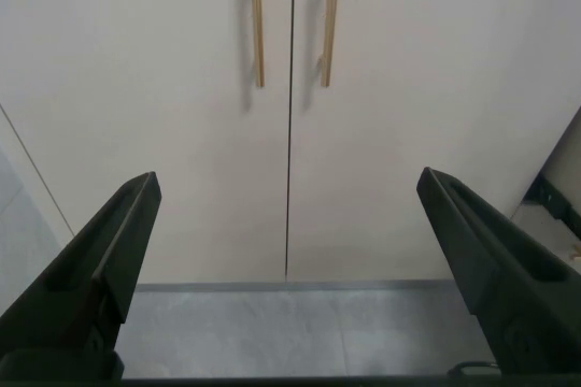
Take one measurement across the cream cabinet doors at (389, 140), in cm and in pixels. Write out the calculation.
Real size ≈ 38.9 cm
Endpoints: (292, 140), (557, 140)
Size in the image = 557 − 292 = 265 px
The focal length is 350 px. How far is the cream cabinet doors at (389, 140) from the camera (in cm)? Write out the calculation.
Distance = focal length × real size ÷ size in the image = 350 × 38.9 ÷ 265 = 51.4 cm
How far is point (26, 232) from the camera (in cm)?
58.0
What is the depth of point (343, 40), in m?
0.418
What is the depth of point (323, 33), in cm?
41.3
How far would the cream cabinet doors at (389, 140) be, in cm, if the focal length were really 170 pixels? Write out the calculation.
Distance = focal length × real size ÷ size in the image = 170 × 38.9 ÷ 265 = 25.0 cm
